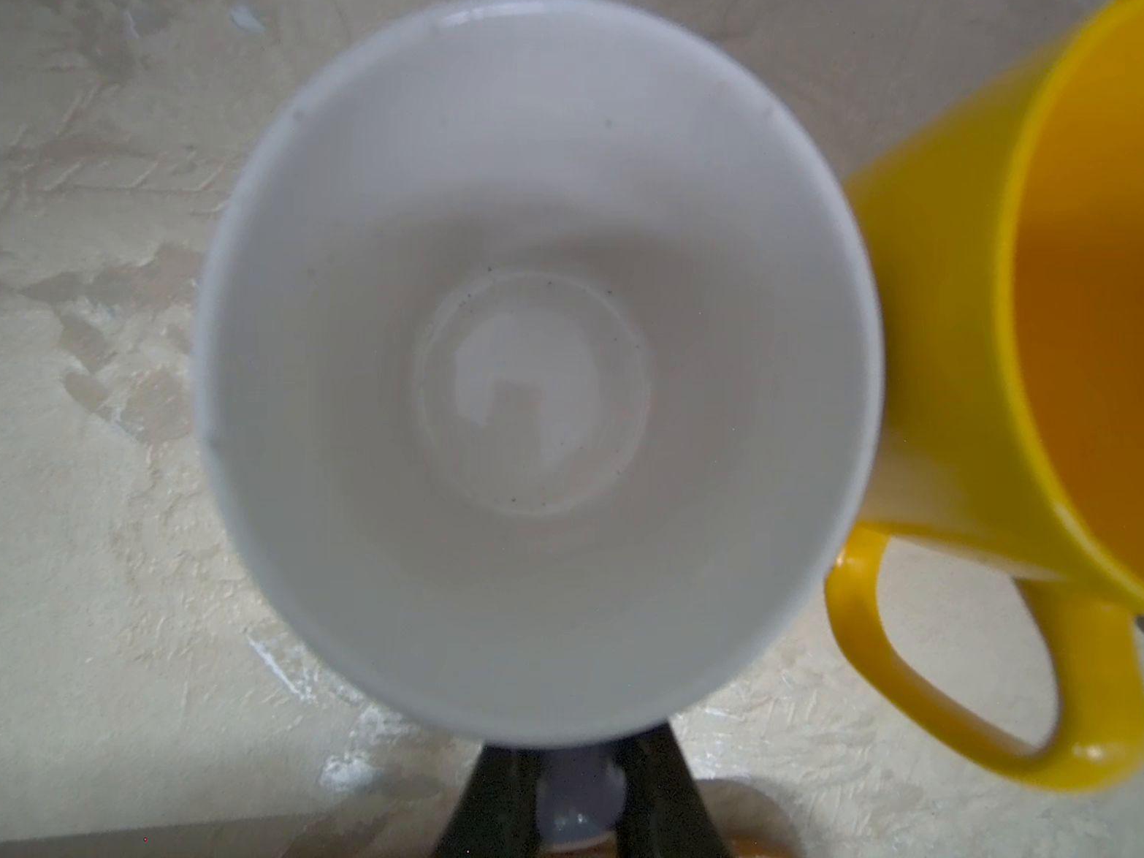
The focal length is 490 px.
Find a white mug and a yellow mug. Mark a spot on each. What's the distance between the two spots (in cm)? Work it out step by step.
White mug: at (536, 359), depth ≈ 14.8 cm
Yellow mug: at (1135, 189), depth ≈ 9.5 cm
Gap in the image plane ≈ 12.3 cm
Depth gap = 14.8 - 9.5 = 5.3 cm
Distance = √(gap in the image plane² + depth gap²) = √(12.3² + 5.3²) = 13.4 cm
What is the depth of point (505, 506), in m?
0.146
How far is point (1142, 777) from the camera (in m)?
0.177
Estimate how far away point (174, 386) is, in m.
0.135
